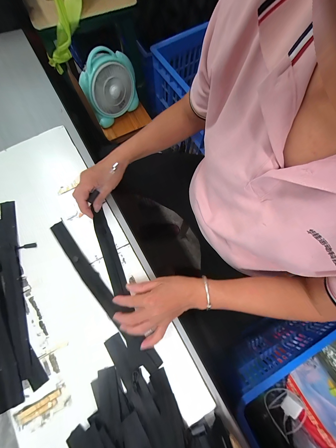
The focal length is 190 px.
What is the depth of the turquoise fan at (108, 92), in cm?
78.1
